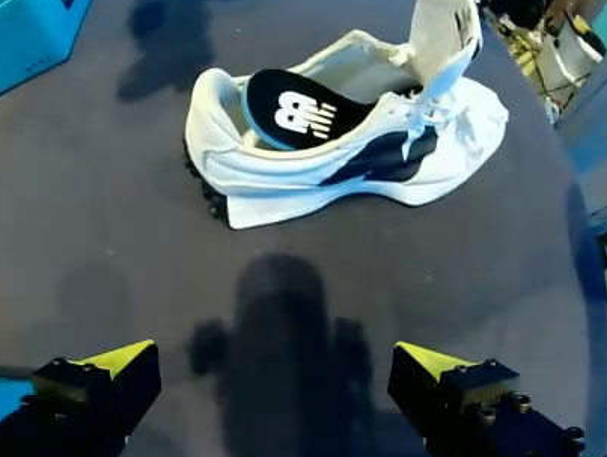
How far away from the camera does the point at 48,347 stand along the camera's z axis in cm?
20.9

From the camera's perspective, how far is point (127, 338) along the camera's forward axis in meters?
0.222

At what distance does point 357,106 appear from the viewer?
23.6 centimetres

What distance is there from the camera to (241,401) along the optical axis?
216mm

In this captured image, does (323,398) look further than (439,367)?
Yes

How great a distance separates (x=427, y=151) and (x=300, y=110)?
0.099 m

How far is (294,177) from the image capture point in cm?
20.0

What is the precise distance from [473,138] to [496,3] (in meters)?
2.131

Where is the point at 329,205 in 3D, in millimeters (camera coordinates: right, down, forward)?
(22, -19, 266)

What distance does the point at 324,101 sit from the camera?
0.705ft

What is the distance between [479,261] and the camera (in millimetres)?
261

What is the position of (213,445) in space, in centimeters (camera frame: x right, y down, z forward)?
(-6.8, 17.3, 20.3)

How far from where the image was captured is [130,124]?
279 millimetres

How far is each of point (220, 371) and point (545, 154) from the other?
42.8 centimetres

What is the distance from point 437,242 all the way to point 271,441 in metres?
0.215

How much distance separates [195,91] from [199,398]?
0.217 metres

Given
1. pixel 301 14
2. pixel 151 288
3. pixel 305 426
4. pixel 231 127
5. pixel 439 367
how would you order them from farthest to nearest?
pixel 301 14 > pixel 151 288 > pixel 305 426 > pixel 231 127 > pixel 439 367

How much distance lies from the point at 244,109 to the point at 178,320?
166 mm

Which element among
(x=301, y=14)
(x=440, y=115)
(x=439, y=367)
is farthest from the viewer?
(x=301, y=14)

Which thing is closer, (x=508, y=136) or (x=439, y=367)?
(x=439, y=367)

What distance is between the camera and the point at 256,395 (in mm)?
218

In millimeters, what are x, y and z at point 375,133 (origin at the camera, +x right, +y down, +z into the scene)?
(43, -56, 180)

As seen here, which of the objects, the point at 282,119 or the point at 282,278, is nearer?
the point at 282,119
